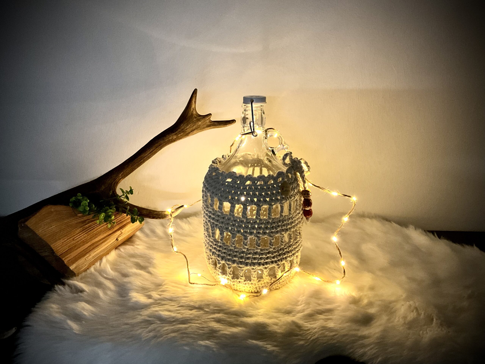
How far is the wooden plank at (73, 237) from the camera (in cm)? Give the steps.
Edge pixels: (18, 225), (142, 225)
Physical span ≈ 28.1 cm
Span in pixels = 142 − 18 = 124 px
Focal length ≈ 410 px
Distance from the camera = focal length × physical span / span in pixels = 410 × 28.1 / 124 = 92.9 cm
